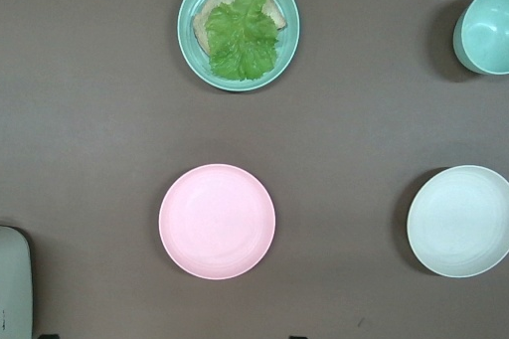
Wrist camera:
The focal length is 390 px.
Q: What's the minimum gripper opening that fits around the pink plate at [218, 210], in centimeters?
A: 19.8
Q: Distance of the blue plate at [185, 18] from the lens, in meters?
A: 0.629
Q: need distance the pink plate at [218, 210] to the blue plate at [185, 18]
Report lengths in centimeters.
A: 32.3
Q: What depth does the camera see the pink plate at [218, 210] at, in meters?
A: 0.677
